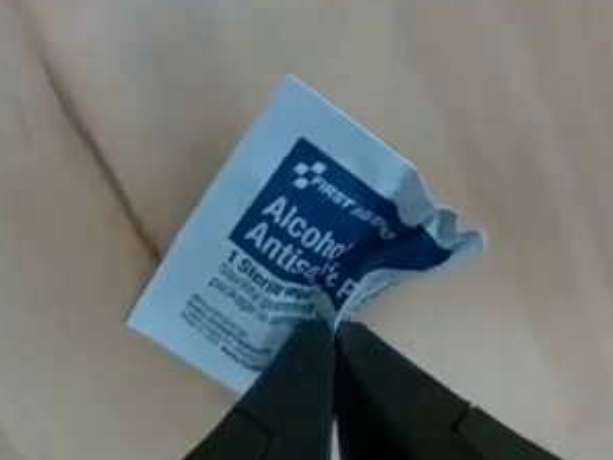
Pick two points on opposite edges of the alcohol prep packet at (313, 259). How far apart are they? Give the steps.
Actual size ~ 4.7 cm
Edges: (225, 384), (392, 151)
Size in pixels = sqrt((392 - 225)**2 + (384 - 151)**2) = 287 px
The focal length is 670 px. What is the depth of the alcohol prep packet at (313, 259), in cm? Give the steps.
Depth = focal length * actual size / size in pixels = 670 * 4.7 / 287 = 11.0 cm
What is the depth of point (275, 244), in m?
0.107
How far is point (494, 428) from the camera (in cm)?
7.0
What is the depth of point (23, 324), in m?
0.110
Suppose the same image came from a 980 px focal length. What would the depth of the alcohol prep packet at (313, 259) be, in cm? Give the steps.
Depth = focal length * actual size / size in pixels = 980 * 4.7 / 287 = 16.0 cm
